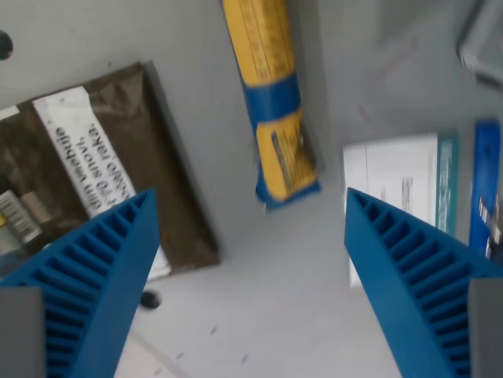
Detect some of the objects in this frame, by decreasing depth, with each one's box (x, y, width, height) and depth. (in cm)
- blue plastic object: [469, 120, 31, 135]; 31.4 cm
- gray plastic object: [458, 0, 45, 87]; 27.3 cm
- yellow and blue tube: [222, 0, 99, 210]; 25.0 cm

